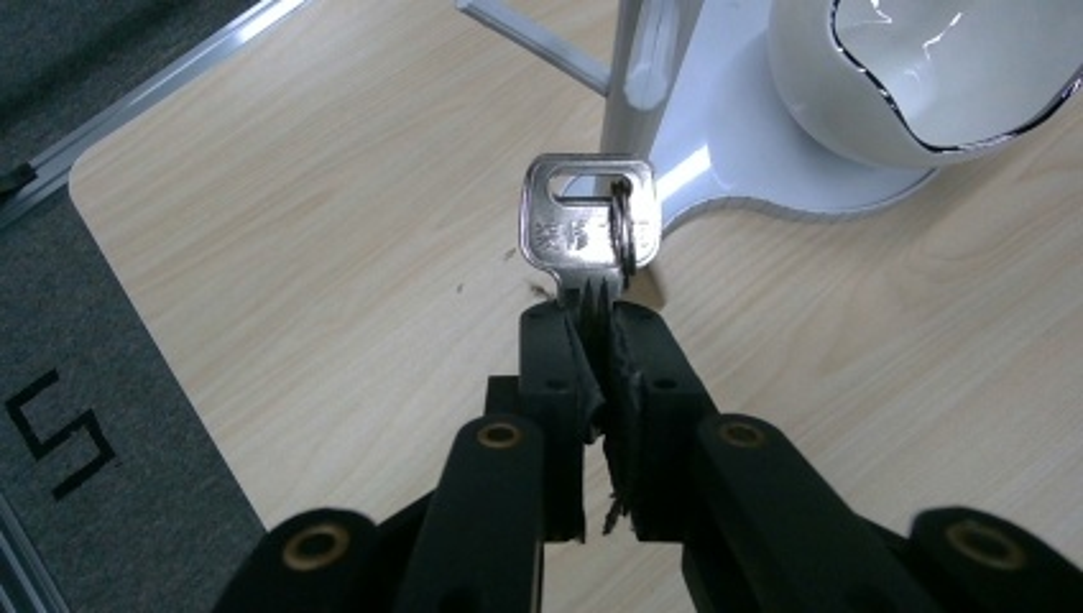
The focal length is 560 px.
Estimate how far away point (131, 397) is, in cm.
108.9
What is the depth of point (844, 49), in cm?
22.1
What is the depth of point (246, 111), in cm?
33.9
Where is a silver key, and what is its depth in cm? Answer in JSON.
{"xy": [588, 228], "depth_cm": 11.7}
